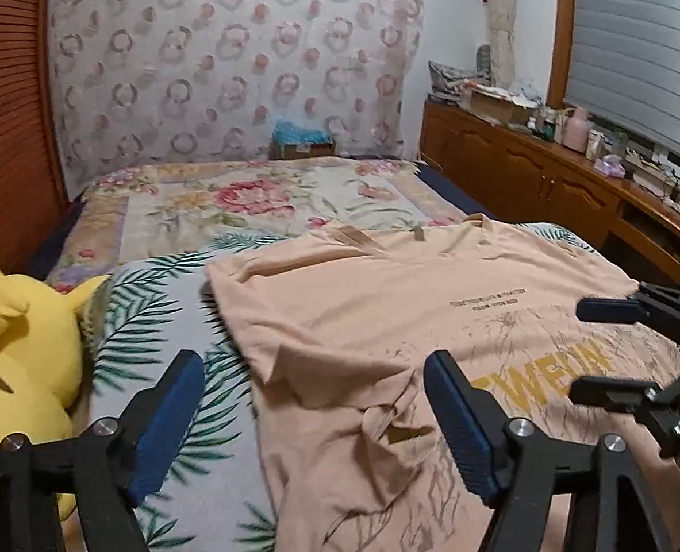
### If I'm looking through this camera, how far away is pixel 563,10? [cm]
Depth: 129.5 centimetres.

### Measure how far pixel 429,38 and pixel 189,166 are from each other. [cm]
About 174.2 centimetres apart.

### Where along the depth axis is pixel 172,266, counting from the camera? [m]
Approximately 0.331 metres.

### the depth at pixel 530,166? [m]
Maybe 1.478 metres.

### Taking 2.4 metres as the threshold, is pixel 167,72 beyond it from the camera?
no

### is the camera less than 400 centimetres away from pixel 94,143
yes

